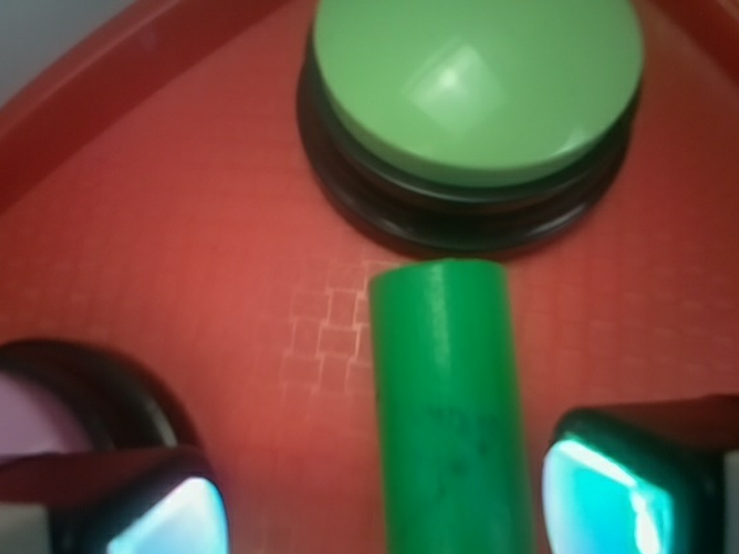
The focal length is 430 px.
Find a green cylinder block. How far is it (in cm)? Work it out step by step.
Location: (454, 431)
Endpoints: (381, 440), (523, 429)
Span in pixels = √((523 − 381)² + (440 − 429)²) = 142 px
Physical span ≈ 2.8 cm
Depth = focal length × physical span / span in pixels = 430 × 2.8 / 142 = 8.5 cm
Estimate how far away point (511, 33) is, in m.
0.086
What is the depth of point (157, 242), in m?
0.118
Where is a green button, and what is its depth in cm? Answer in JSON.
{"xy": [478, 80], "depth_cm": 8.5}
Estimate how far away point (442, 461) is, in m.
0.077
